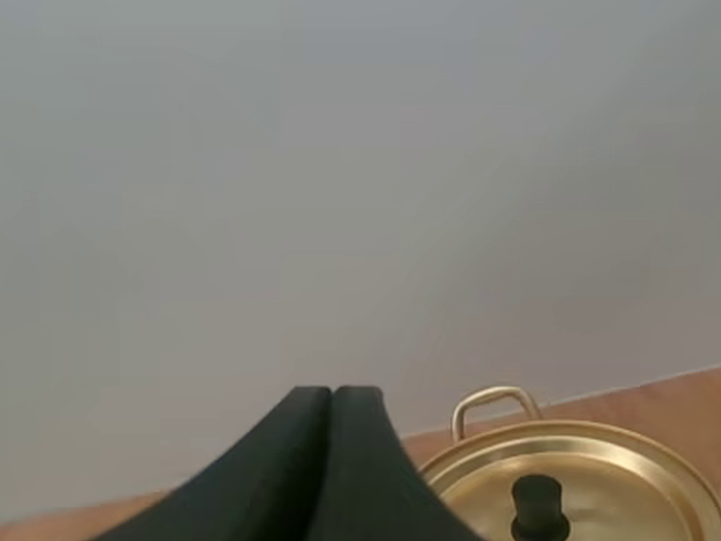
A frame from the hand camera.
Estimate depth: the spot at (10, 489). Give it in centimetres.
57.9
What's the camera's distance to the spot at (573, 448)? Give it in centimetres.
40.3
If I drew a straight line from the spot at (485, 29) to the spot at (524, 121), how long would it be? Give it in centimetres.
6.5
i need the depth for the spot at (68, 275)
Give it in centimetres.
50.4
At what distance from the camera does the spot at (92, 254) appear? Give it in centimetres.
49.8
